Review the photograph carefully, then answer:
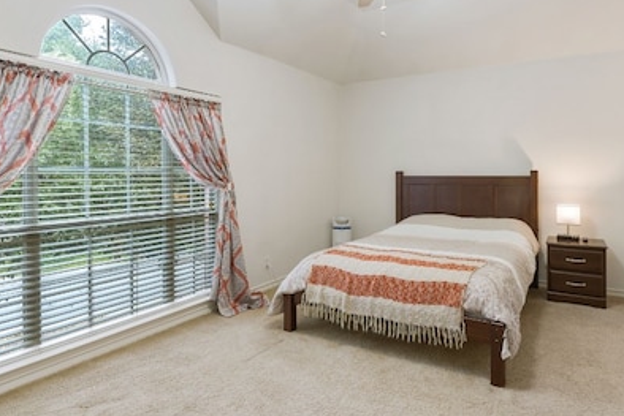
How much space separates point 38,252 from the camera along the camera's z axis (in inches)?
106

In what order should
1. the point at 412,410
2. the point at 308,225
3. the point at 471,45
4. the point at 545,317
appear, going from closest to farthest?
the point at 412,410
the point at 545,317
the point at 471,45
the point at 308,225

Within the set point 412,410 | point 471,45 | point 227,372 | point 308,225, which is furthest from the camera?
point 308,225

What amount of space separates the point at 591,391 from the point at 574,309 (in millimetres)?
1480

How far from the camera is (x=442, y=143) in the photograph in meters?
4.55

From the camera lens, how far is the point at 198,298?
3.63 m

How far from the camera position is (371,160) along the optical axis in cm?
513

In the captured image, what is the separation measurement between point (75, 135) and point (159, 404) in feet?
5.94

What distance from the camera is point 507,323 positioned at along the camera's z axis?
2.20 metres

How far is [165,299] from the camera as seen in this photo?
3461 mm

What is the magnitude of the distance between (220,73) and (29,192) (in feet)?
5.84

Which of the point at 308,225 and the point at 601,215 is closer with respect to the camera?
the point at 601,215

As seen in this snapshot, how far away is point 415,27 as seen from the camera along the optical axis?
3967 millimetres

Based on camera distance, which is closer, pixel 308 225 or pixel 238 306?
pixel 238 306

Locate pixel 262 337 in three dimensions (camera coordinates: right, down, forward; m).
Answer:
(-0.34, 0.97, 3.10)

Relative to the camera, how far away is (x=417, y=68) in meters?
4.54

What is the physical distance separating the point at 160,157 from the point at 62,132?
723mm

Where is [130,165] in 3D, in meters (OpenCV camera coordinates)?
(-1.35, -0.35, 3.14)

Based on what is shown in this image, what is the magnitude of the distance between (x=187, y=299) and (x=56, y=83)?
1934mm

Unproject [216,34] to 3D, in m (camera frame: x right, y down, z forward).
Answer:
(-0.85, -1.61, 3.53)

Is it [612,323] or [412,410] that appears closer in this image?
[412,410]

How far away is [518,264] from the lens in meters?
2.80

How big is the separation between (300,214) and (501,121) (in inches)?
103
